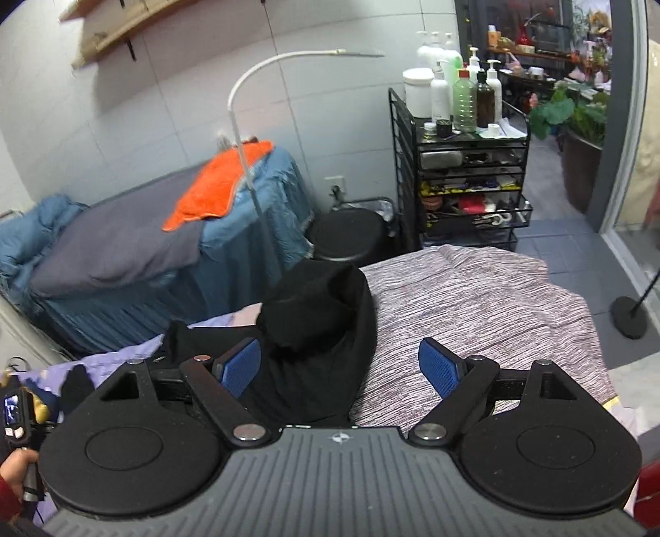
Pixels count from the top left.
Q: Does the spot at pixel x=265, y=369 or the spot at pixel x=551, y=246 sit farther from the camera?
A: The spot at pixel x=551, y=246.
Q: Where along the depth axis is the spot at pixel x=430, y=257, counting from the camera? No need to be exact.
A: 54 cm.
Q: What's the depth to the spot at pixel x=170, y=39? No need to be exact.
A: 91 cm.
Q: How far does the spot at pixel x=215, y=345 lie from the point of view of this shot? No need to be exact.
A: 48 cm.
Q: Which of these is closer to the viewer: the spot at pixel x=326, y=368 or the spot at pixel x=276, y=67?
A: The spot at pixel x=326, y=368.
